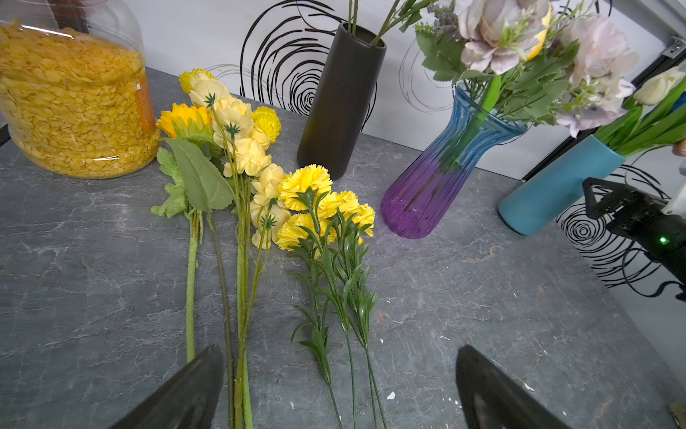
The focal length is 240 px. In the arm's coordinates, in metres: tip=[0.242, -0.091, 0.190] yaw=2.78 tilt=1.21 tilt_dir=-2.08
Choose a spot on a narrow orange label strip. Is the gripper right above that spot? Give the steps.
Narrow orange label strip: at (142, 107)
Going straight down, the gripper lands at: (269, 404)
Gap right in the picture: about -0.211 m
Gap up in the picture: about 0.259 m
Picture right, in the arm's axes = (cos(yaw), sin(yaw)) = (cos(2.78), sin(2.78)) = (-0.935, 0.354)
Picture up, in the arm's axes = (-sin(yaw), cos(yaw)) = (-0.354, -0.935)
Move = gap right * picture right + gap up * picture up = -0.211 * (-0.935, 0.354) + 0.259 * (-0.354, -0.935) = (0.106, -0.317) m
Target = tip + move = (0.242, -0.091) + (0.106, -0.317) = (0.348, -0.408) m
Length of the move = sqrt(0.106^2 + (-0.317)^2) = 0.334 m
Lined up (within 0.02 m)? 0.334 >= 0.02, so no
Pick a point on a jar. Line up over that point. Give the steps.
Jar: at (74, 104)
Going straight down, the gripper lands at: (269, 404)
Gap right in the picture: about -0.243 m
Gap up in the picture: about 0.210 m
Picture right, in the arm's axes = (cos(yaw), sin(yaw)) = (cos(2.78), sin(2.78)) = (-0.935, 0.354)
Picture up, in the arm's axes = (-sin(yaw), cos(yaw)) = (-0.354, -0.935)
Move = gap right * picture right + gap up * picture up = -0.243 * (-0.935, 0.354) + 0.210 * (-0.354, -0.935) = (0.153, -0.282) m
Target = tip + move = (0.242, -0.091) + (0.153, -0.282) = (0.395, -0.373) m
Length of the move = sqrt(0.153^2 + (-0.282)^2) = 0.321 m
Already lined up (within 0.02 m)? 0.321 >= 0.02, so no
